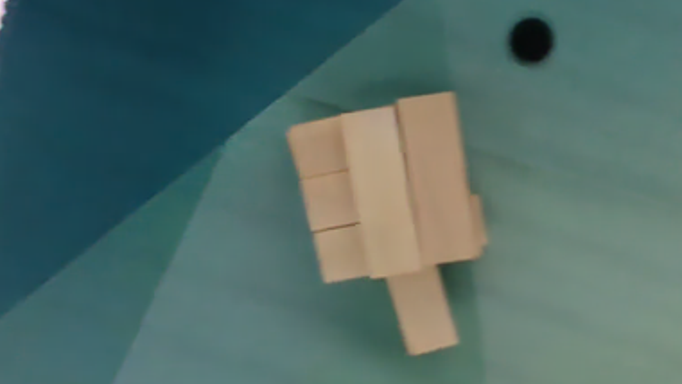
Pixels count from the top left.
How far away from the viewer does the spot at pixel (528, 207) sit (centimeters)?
41.5 centimeters
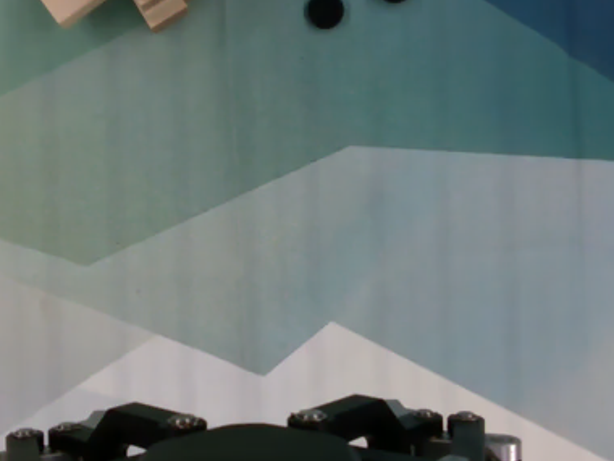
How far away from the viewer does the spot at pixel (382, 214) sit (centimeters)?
45.4 centimeters
